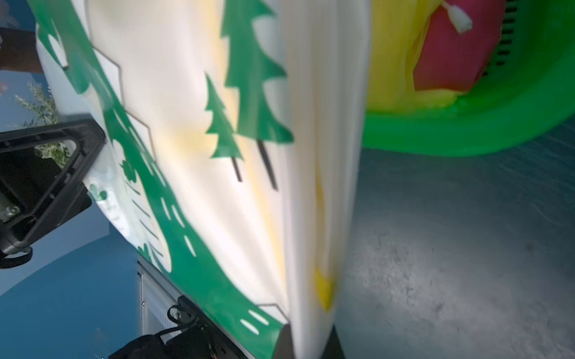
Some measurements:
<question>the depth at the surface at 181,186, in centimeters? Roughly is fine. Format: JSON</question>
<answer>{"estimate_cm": 11}</answer>
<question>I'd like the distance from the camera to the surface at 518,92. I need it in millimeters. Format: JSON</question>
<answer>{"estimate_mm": 134}</answer>
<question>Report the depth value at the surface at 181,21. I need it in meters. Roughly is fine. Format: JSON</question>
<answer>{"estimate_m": 0.07}</answer>
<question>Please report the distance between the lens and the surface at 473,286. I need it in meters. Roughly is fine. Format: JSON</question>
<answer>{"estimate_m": 0.23}</answer>
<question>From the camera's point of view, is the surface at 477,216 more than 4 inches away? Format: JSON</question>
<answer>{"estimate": true}</answer>
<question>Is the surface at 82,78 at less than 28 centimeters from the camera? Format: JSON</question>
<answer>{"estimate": true}</answer>
